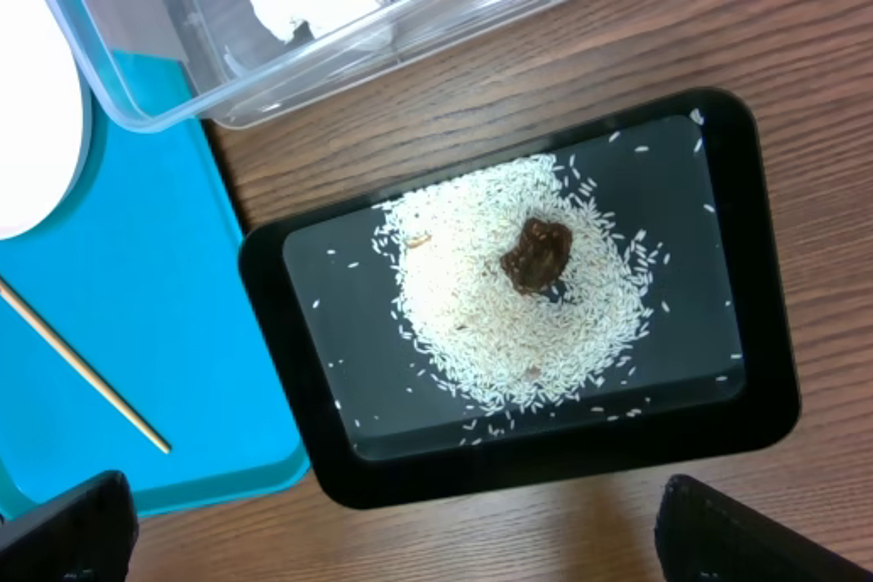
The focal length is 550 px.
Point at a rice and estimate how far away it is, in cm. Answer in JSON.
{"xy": [493, 332], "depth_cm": 33.3}
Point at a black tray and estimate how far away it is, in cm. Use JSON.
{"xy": [711, 383], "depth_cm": 31.7}
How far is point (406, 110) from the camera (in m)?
0.31
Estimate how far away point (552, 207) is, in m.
0.30
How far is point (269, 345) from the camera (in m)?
0.34
